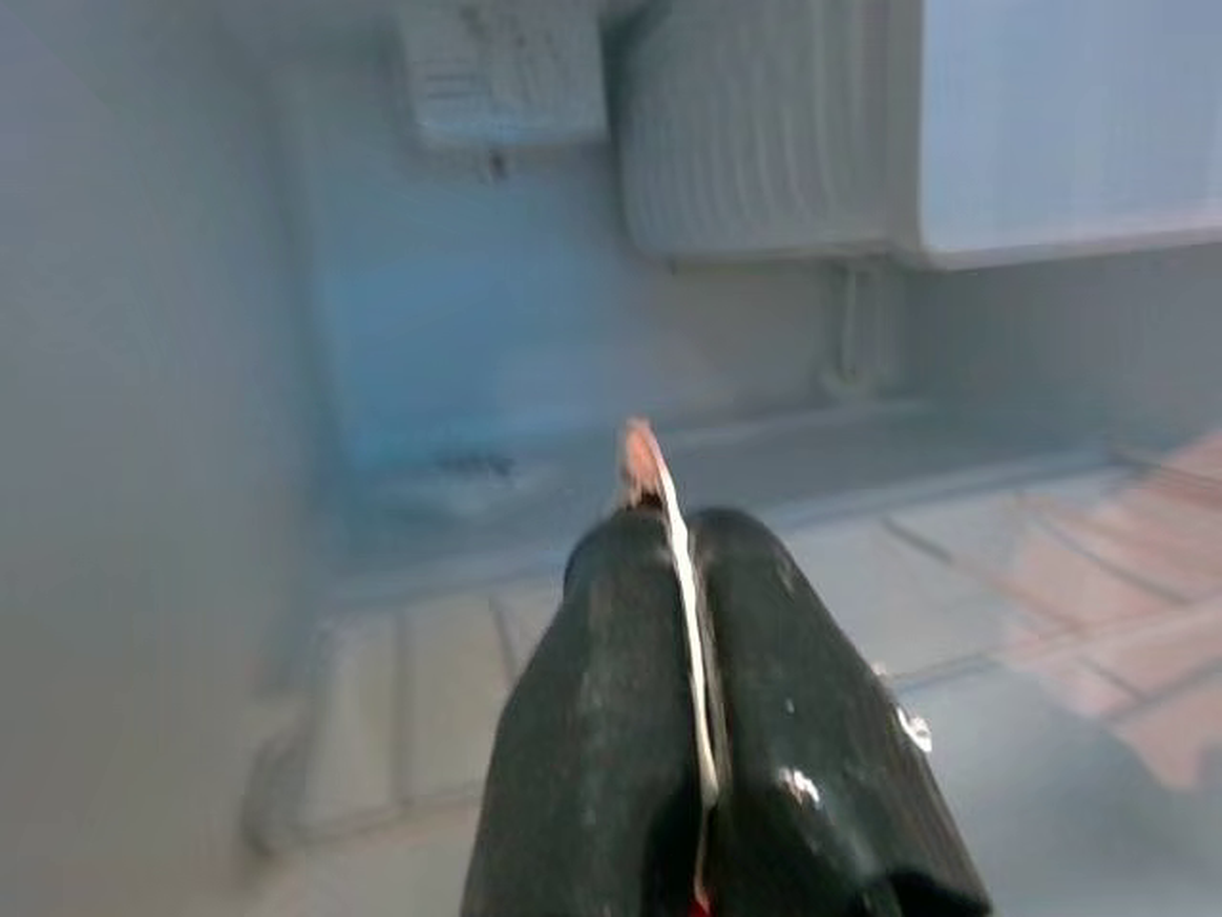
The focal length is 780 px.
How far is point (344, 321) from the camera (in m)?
0.369
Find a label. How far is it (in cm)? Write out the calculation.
Position in the image: (499, 75)
Edge pixels: (409, 80), (601, 67)
Apparent span = sqrt((601 - 409)^2 + (80 - 67)^2) = 192 px
Real span: about 7.8 cm
Distance = focal length * real span / apparent span = 780 * 7.8 / 192 = 31.7 cm
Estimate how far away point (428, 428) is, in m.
0.390
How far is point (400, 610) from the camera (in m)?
0.269
